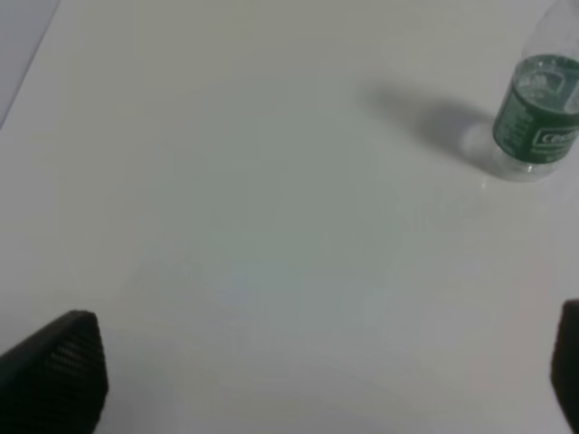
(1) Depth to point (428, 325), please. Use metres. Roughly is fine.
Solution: 0.35 m
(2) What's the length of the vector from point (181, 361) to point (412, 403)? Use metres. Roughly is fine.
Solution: 0.14 m
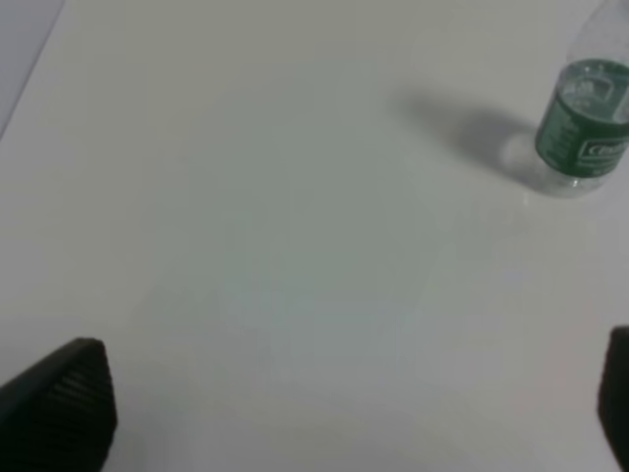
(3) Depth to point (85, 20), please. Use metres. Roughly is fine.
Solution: 0.55 m
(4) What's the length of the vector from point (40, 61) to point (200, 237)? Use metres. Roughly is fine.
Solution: 0.25 m
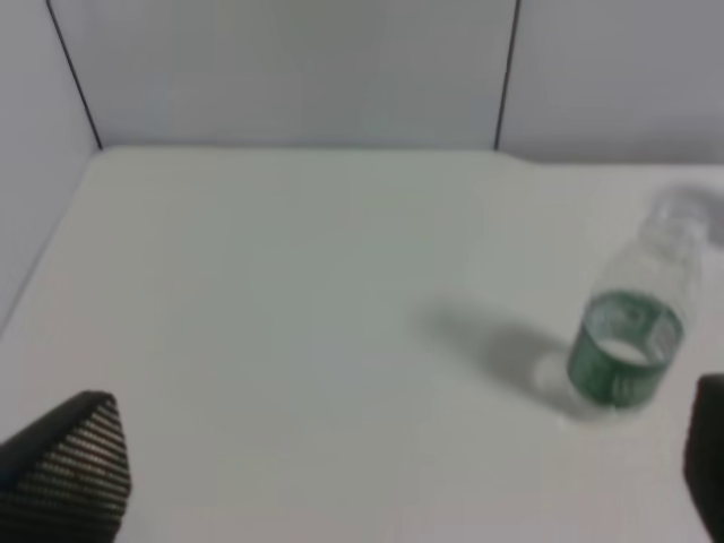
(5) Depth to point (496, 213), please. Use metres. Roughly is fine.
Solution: 0.70 m
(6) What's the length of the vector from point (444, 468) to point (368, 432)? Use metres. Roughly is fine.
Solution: 0.06 m
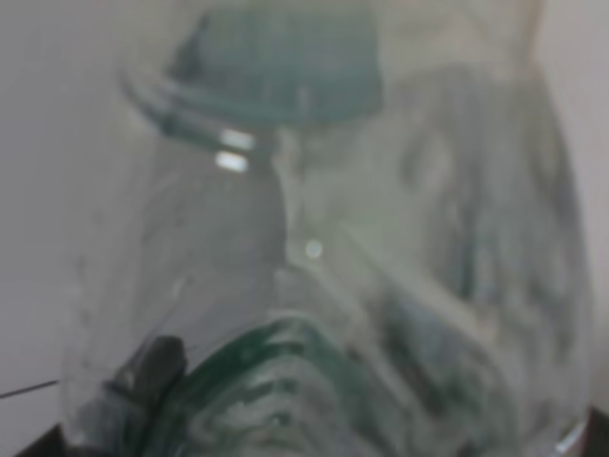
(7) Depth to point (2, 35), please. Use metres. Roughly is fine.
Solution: 0.30 m
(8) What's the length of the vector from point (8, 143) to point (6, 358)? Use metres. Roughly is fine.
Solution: 0.14 m
